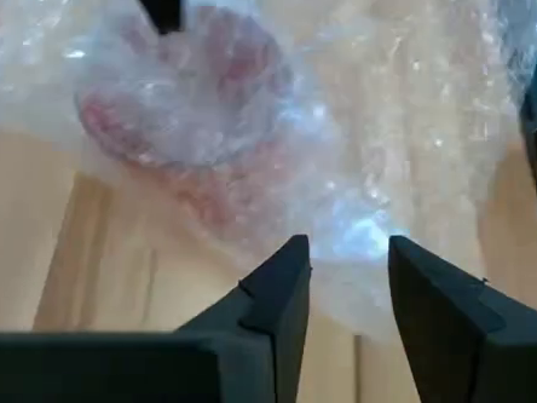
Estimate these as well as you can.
1. To grab the bubble wrap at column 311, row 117, do I steer left or right?
left
2. How far away along the pointing direction is the bubble wrap from the gripper fingertips? In inches, please. Leave out the unit.
7.7
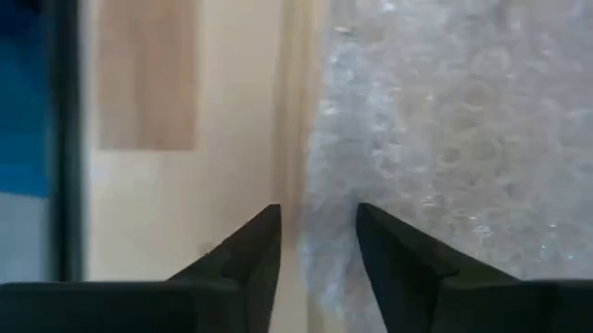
3. To grab the bubble wrap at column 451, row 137, do I steer left or right?
right
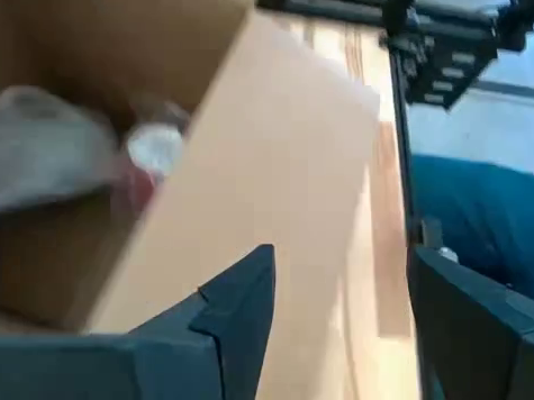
4. To grab the box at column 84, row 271, do I steer left or right?
left
